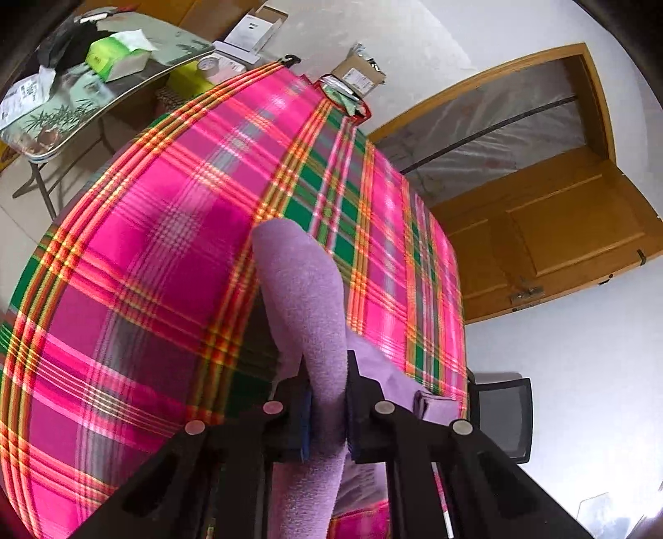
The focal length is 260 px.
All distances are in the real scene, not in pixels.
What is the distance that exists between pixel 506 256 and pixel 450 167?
0.814m

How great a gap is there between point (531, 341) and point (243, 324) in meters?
1.403

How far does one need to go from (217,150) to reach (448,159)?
1764 millimetres

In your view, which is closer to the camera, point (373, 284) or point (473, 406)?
point (373, 284)

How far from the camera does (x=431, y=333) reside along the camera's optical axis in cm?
44.9

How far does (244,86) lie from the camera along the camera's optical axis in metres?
0.274

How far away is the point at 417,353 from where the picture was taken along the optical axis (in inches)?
15.24

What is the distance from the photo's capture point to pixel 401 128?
1.363m

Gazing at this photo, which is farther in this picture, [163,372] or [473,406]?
[473,406]

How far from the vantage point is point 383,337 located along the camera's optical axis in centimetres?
32.9

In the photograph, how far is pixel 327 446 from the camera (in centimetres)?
9.0

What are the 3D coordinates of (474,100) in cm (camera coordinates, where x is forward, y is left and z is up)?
(103.9, -89.6, 117.0)

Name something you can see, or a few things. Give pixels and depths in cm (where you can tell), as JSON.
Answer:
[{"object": "folding table", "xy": [83, 103]}, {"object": "purple garment", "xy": [302, 290], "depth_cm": 12.3}, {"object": "wooden door", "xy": [560, 232]}, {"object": "tissue box", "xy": [115, 53]}]

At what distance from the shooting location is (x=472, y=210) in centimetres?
150.4

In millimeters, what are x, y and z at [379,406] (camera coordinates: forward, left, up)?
(81, -18, -40)

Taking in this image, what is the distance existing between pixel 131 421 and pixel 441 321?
0.543m

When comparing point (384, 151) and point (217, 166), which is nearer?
point (217, 166)

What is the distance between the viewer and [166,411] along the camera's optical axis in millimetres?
131
